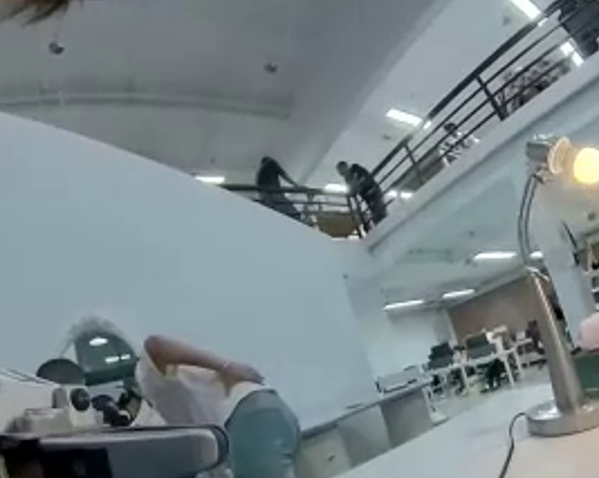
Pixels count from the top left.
* **camera range gap the surface at (553, 102) over the surface at (232, 429):** 1.65 m
* **the surface at (39, 272) distance from lens:** 1.69 m
* **the surface at (81, 90) depth (from camera):** 5.05 m
* **foreground pick, the surface at (88, 95) vs the surface at (427, 232):** the surface at (427, 232)
* **depth to the surface at (216, 281):** 2.15 m
